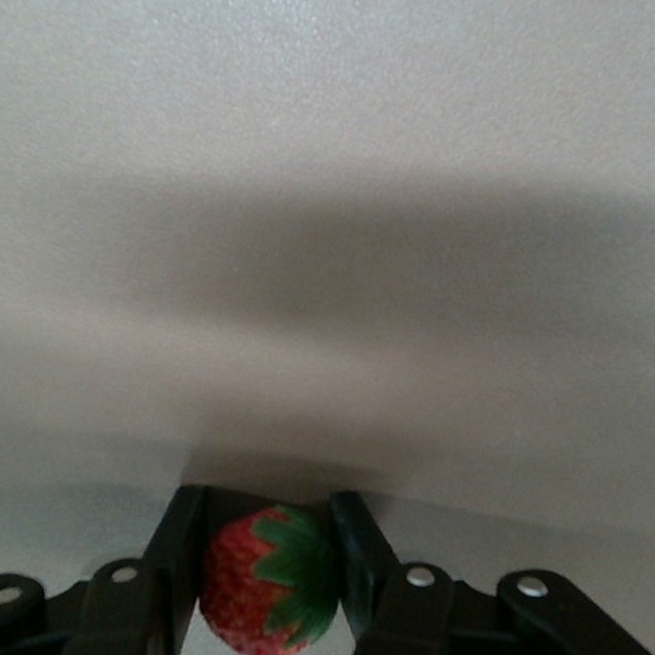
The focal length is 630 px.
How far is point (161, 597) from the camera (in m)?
0.12
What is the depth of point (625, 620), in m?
0.15
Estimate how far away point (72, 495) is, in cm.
15.6
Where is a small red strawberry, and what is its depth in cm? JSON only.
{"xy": [269, 569], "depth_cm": 13.4}
